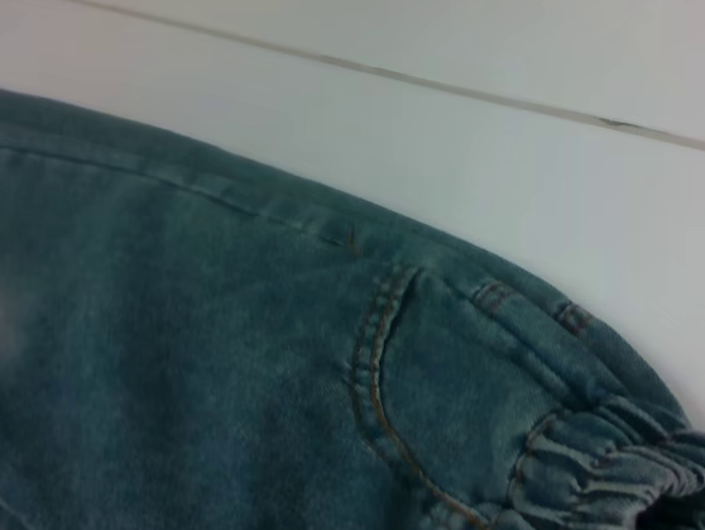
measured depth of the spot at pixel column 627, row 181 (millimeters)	297
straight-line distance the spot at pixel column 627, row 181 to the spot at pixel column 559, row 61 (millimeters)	75
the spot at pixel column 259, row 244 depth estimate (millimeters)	310
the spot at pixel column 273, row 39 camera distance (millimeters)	396
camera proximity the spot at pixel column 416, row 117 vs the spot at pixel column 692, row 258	spot at pixel column 692, row 258
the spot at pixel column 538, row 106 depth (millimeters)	329
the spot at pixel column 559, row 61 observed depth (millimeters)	342
